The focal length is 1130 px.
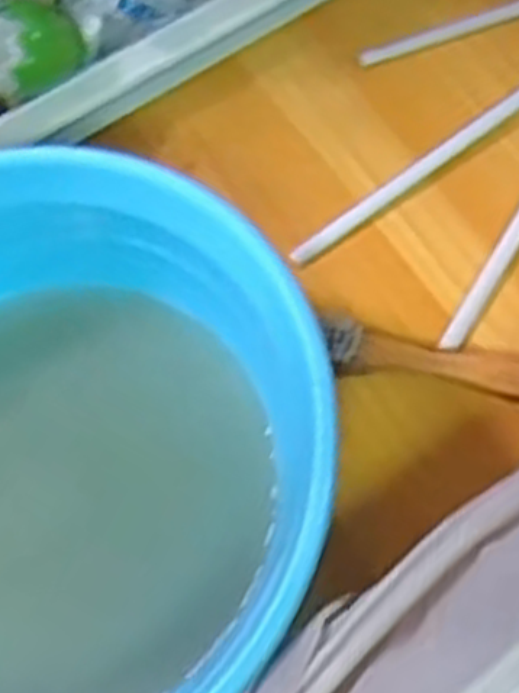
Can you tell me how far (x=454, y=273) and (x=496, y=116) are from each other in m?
0.119

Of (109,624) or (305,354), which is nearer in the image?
(305,354)

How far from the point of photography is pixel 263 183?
0.780m

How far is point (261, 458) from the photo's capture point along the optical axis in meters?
0.704

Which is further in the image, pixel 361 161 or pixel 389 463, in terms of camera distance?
pixel 361 161

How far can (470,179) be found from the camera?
740 millimetres

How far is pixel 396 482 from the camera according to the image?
688 millimetres

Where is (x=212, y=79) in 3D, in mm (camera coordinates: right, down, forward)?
(-35, -197, 821)

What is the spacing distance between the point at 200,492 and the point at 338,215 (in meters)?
0.203

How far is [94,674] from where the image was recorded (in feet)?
2.230

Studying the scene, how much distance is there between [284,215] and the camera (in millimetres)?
771

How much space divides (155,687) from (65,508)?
115 mm

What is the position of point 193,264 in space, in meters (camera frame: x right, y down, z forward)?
(-0.038, -0.049, 0.676)

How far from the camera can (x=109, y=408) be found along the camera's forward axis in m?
0.709

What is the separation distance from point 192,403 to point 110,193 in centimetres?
14.0

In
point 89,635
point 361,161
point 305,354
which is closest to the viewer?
point 305,354

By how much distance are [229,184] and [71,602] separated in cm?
28.9

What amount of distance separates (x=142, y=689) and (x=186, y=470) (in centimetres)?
12.4

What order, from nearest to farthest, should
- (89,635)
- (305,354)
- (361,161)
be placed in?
(305,354) < (89,635) < (361,161)

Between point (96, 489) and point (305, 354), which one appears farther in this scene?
point (96, 489)

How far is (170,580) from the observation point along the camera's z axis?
0.698 metres

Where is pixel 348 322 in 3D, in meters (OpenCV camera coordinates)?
(0.056, -0.015, 0.706)

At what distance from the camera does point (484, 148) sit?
744 millimetres
